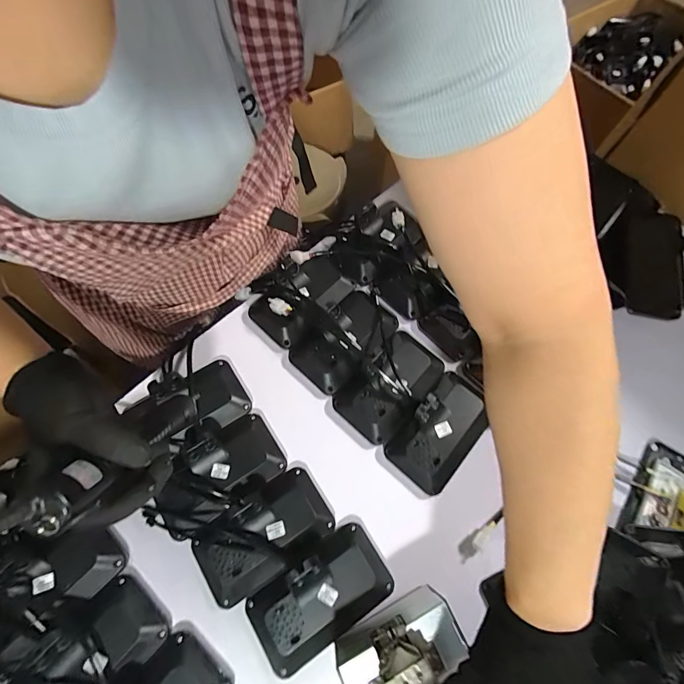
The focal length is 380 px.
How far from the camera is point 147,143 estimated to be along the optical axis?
21.2 centimetres

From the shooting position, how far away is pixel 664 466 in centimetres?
51.7

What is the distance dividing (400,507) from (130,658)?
34.0 cm

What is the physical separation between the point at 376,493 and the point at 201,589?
0.236 meters

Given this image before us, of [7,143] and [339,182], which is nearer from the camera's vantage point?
[7,143]

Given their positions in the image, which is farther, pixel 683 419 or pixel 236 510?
pixel 683 419

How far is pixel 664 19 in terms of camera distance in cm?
171.1

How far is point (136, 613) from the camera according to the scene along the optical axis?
0.427 m

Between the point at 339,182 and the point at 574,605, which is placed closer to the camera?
the point at 574,605

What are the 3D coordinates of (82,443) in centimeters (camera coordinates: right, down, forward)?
(-18.5, 7.2, 26.8)

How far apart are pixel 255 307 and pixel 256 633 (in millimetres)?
412

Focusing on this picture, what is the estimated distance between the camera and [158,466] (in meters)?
0.305

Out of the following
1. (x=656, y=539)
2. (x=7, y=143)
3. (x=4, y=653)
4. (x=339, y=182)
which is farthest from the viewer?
(x=339, y=182)

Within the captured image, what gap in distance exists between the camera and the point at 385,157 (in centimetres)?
120.9

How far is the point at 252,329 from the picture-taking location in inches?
22.68

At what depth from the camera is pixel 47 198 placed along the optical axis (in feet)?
0.714

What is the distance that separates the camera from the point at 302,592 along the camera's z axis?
431mm

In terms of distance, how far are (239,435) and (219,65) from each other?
1.354 ft

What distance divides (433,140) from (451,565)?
483 mm

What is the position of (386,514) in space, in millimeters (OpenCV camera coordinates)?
(58, 224, 490)

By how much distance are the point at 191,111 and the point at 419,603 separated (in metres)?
0.526

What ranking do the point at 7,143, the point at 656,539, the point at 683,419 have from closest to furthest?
the point at 7,143 → the point at 656,539 → the point at 683,419

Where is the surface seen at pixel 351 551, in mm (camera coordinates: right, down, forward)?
(12, 250, 451)
